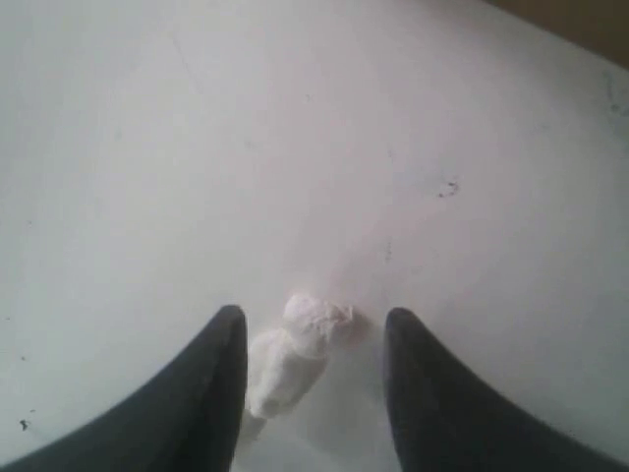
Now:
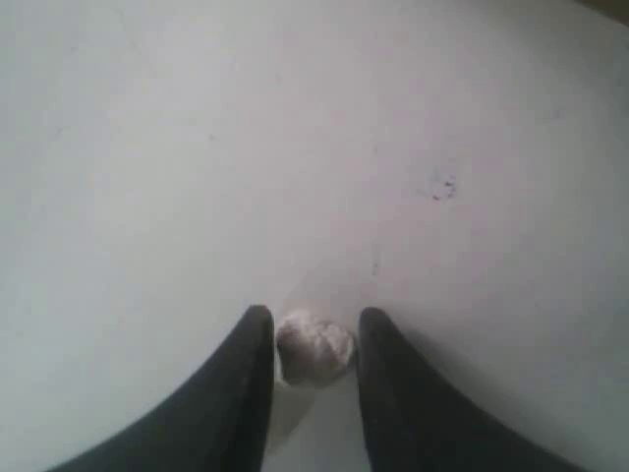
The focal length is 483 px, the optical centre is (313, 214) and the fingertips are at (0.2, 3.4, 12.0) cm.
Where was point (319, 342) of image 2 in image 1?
[328, 320]
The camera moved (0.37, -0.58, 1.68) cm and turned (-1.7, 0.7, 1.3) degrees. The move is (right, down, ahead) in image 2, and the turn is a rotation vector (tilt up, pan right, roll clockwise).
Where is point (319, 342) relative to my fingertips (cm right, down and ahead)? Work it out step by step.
In image 1: (328, 320)
Lens distortion: small
Without the rotation = (328, 320) rotated by (1.7, -0.7, -1.3) degrees = (324, 305)
Shift in y = 305 - 342 = -37 px
Pixels from centre = 305 - 214 = 91 px
Depth = (focal length × move down - pixels from centre × move ahead) / shift = (483 × (-0.58) - 91 × 1.68) / (-37) = (-280.14 - 152.88) / (-37) = -433.02 / (-37) = 11.7 cm
Right of the camera = (x - centre x) × depth / focal length = (319 - 313) × 11.7 / 483 = 0.1 cm
Down from the camera = (y - centre y) × depth / focal length = (342 - 214) × 11.7 / 483 = 3.1 cm
Offset = (right, down, depth) - fingertips = (0.1, 3.1, 11.7) - (0.2, 3.4, 12.0) = (-0.1, -0.3, -0.3) cm
Between the fingers? yes
